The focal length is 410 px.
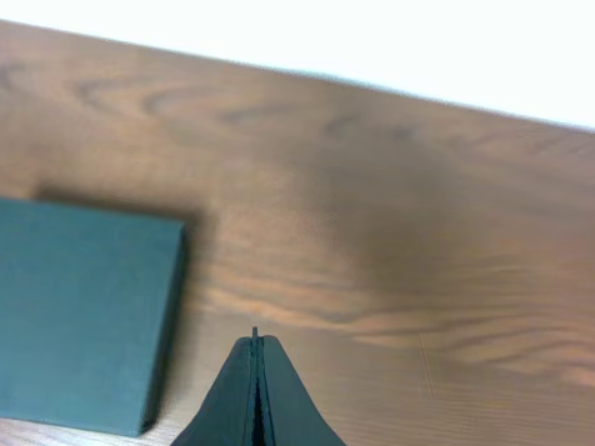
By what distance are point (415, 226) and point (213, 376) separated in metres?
0.291

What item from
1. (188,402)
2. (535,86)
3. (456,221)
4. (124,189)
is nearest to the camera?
(188,402)

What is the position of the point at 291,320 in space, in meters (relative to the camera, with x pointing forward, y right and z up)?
(0.440, -0.007, -0.105)

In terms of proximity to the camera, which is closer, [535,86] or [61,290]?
[61,290]

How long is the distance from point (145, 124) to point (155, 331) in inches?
11.34

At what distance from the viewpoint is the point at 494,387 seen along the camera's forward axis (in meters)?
0.446

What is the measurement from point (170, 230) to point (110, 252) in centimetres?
5.8

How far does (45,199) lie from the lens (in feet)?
1.467

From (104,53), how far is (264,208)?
1.060 ft

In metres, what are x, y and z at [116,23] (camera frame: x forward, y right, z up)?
(0.520, -0.244, 0.271)

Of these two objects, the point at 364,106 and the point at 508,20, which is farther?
the point at 364,106

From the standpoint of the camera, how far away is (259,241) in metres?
0.469

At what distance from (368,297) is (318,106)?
26.3cm

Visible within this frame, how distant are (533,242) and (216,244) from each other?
38.2 centimetres

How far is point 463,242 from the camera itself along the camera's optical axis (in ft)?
1.665

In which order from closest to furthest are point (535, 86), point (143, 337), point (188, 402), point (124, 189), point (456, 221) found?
point (143, 337)
point (188, 402)
point (124, 189)
point (456, 221)
point (535, 86)

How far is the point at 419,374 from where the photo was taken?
1.441 feet

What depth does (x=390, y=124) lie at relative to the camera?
1.842 feet

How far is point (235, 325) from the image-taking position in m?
0.428

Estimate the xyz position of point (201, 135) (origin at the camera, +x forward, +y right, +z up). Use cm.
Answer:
(51.1, -12.3, 11.3)

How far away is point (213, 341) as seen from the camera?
16.48 inches

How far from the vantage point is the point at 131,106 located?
0.512 metres

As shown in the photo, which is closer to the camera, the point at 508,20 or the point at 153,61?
the point at 508,20
